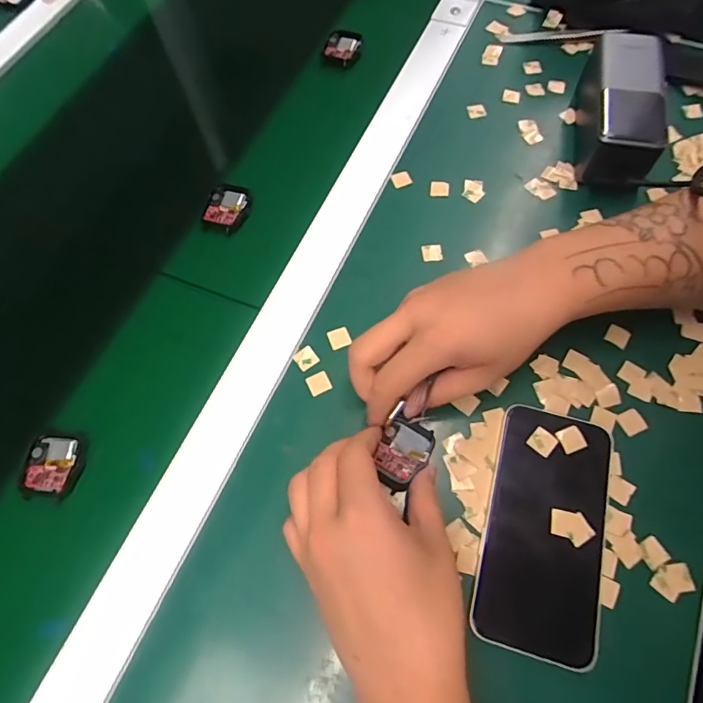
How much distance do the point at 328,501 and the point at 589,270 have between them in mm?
209

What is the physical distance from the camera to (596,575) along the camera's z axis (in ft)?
0.95

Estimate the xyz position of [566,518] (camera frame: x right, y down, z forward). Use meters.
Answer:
(0.134, 0.104, 0.301)

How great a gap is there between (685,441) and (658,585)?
0.357 ft

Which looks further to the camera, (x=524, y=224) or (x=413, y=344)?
(x=524, y=224)

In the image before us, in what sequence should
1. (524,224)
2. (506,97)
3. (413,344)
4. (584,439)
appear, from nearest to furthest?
1. (413,344)
2. (584,439)
3. (524,224)
4. (506,97)

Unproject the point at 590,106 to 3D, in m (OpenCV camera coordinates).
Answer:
(0.227, -0.233, 0.459)

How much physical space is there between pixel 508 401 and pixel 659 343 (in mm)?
125

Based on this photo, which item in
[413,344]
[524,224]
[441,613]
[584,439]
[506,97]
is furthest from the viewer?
[506,97]

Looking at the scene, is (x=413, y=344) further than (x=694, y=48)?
No

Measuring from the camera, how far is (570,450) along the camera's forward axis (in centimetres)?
31.9

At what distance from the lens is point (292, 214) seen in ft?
3.41

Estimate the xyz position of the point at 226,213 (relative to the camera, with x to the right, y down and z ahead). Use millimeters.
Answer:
(-108, -119, 417)

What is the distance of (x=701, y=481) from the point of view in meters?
0.34

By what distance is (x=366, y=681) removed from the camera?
223 mm

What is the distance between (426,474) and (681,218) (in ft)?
0.76

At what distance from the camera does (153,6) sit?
2.377 ft

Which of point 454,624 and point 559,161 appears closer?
point 454,624

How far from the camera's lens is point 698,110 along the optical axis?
0.45m

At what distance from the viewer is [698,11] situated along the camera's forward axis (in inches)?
18.39

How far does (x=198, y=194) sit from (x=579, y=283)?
84.9 centimetres

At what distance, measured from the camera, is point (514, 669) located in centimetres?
28.3

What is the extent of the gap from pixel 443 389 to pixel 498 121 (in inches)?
11.47
